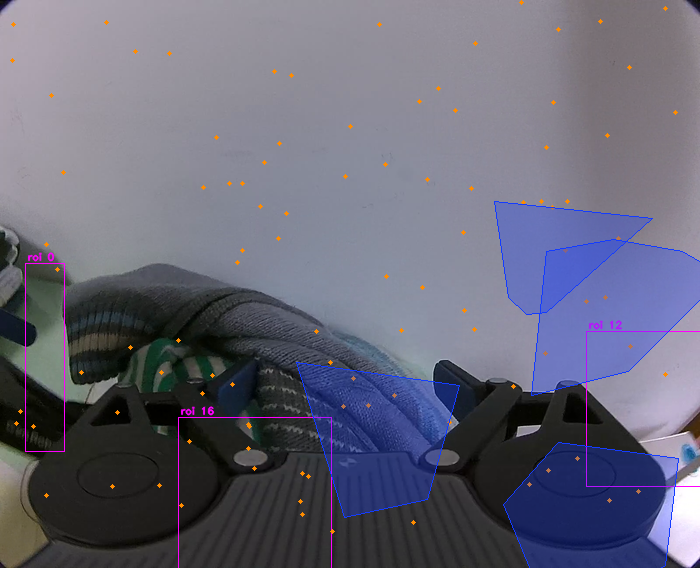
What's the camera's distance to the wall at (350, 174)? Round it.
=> Roughly 24 cm
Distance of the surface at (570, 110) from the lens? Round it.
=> Roughly 20 cm
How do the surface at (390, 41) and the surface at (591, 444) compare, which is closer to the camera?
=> The surface at (591, 444)
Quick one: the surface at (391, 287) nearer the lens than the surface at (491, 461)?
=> Nope
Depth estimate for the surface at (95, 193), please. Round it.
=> Roughly 24 cm
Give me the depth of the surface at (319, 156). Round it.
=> Roughly 23 cm
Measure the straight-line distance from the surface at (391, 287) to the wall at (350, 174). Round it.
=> Roughly 11 cm
